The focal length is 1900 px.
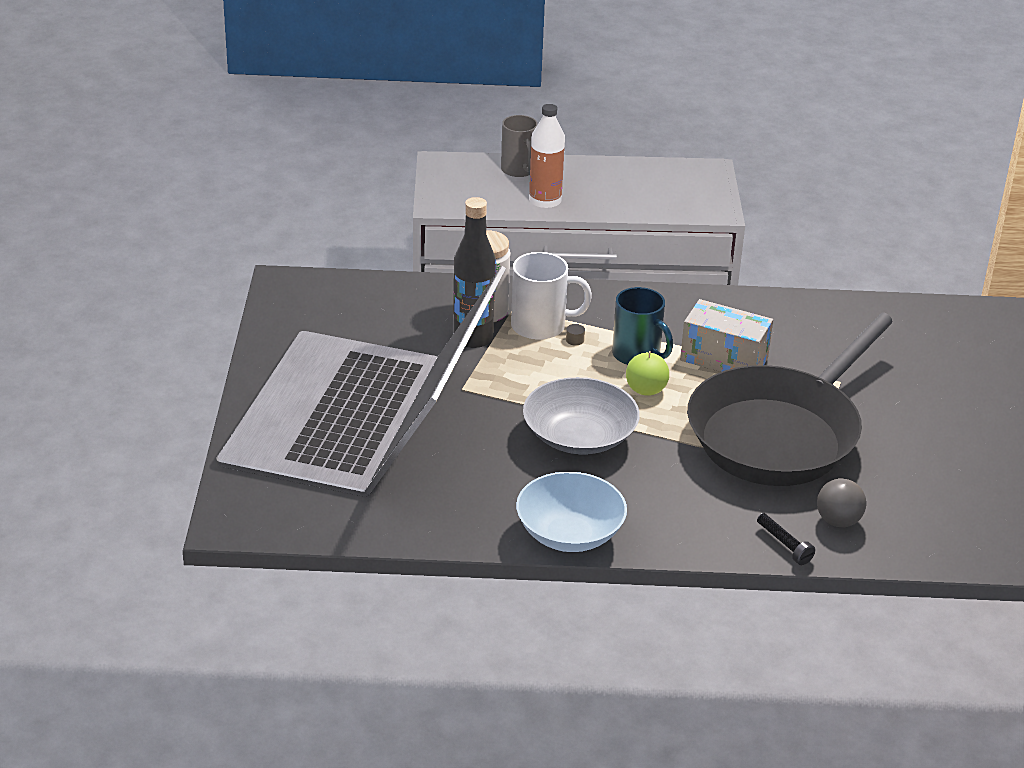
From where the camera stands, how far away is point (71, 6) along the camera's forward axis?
18.312ft

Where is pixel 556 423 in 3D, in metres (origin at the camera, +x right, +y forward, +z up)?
(0.062, 2.653, -0.055)

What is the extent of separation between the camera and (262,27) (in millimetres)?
5181

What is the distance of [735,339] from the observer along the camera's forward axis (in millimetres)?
2728

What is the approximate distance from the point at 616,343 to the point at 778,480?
0.360 metres

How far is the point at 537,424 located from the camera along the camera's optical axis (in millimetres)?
2630

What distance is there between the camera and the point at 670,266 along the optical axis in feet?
12.690

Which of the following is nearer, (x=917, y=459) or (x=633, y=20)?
(x=917, y=459)

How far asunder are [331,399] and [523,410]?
276 mm

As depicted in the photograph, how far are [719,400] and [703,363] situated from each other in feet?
0.331

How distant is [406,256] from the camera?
4552 mm

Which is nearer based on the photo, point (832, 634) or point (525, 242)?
point (832, 634)

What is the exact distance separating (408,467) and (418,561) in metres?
0.189

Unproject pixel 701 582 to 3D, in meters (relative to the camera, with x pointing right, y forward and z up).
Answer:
(0.243, 2.433, -0.254)

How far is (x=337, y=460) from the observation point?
8.409ft

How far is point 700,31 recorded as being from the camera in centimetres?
558.0

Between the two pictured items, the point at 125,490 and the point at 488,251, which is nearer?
the point at 488,251
